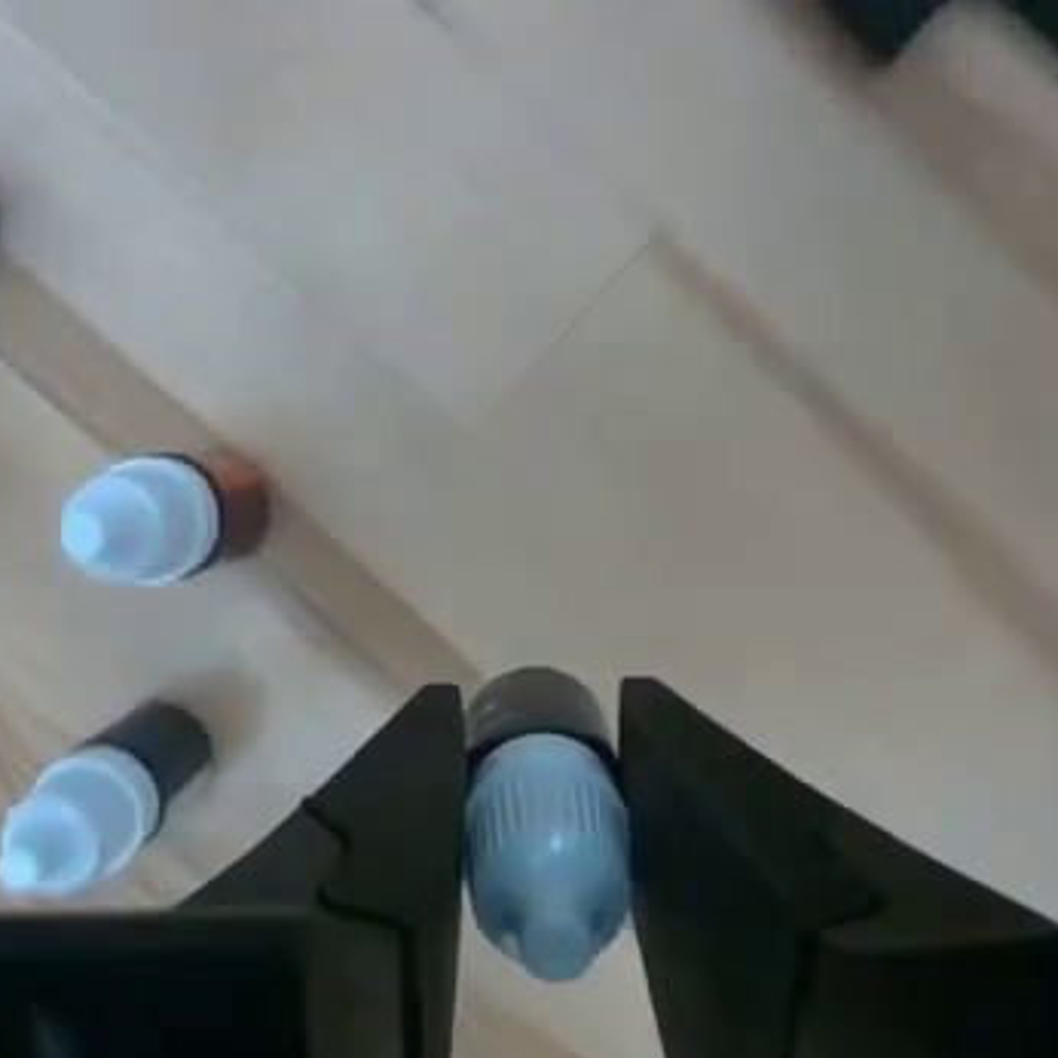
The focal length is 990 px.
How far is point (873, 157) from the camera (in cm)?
15.1
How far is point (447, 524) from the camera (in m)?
0.164
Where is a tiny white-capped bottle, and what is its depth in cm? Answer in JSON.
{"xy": [163, 518], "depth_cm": 13.1}
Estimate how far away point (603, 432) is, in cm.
16.0
